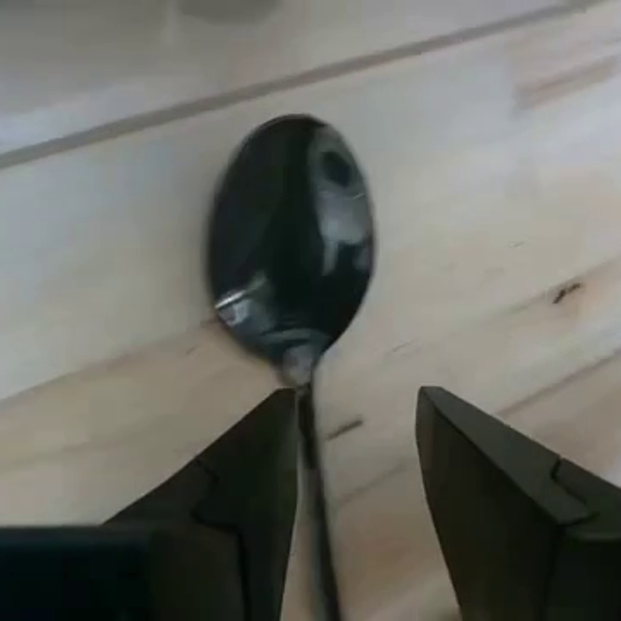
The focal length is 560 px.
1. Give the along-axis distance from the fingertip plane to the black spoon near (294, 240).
That'd be 1.5cm.
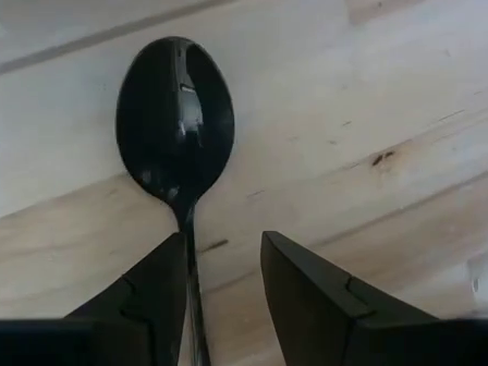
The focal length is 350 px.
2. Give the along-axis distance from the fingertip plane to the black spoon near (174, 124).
That'd be 1.1cm.
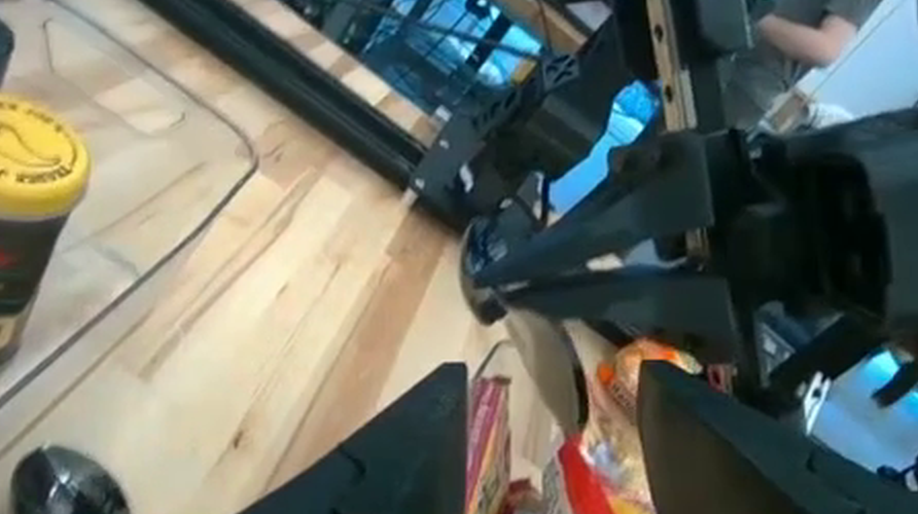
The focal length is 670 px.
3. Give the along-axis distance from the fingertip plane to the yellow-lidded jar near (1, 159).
That'd be 12.3cm.
